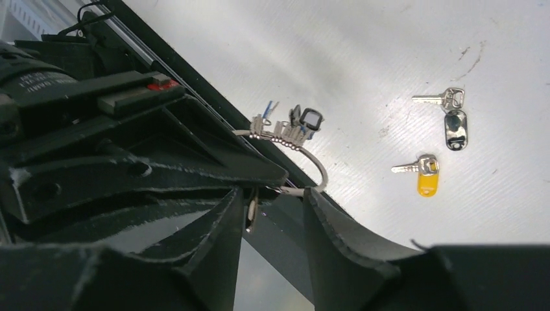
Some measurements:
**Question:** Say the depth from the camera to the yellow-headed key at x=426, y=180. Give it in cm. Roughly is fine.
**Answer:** 35 centimetres.

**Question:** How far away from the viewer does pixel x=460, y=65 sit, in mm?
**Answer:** 302 millimetres.

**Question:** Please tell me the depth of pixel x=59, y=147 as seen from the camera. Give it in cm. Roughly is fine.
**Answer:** 11 centimetres.

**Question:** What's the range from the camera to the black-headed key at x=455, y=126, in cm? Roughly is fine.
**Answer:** 32 centimetres.

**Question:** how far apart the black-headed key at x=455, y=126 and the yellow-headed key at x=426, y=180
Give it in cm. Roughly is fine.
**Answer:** 7 centimetres.

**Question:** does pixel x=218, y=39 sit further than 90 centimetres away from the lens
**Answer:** No.

